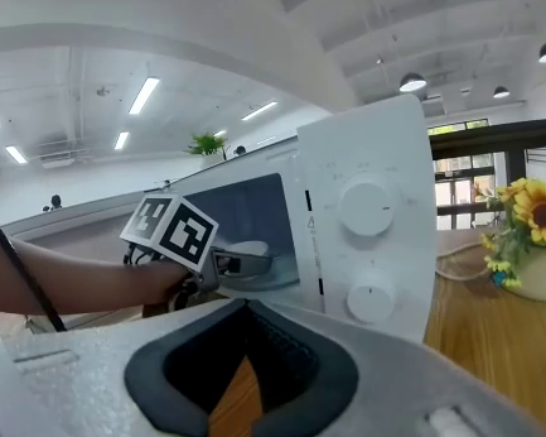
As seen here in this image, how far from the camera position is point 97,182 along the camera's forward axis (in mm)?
4254

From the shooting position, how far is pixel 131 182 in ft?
16.108

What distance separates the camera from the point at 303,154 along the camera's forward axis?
6.23 inches

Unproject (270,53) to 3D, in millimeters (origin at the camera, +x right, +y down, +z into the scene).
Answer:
(18, -1957, 1847)

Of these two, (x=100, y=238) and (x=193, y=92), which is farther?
(x=193, y=92)

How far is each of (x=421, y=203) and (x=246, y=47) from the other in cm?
226.3

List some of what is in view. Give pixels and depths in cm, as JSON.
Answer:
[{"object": "control panel", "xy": [367, 229], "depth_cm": 12.8}]

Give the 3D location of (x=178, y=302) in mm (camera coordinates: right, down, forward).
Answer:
(-108, 99, 196)

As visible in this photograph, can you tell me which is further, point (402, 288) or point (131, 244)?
point (131, 244)

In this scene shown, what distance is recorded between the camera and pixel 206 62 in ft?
4.451

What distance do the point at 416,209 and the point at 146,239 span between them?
230 millimetres

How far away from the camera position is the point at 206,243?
21.0 centimetres

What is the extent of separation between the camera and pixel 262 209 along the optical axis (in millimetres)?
555

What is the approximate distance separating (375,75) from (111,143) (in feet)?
24.986

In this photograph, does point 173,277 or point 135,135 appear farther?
point 135,135

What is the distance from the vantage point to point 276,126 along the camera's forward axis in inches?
209.18

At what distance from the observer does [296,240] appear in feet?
0.743

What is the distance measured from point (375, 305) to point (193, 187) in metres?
0.309
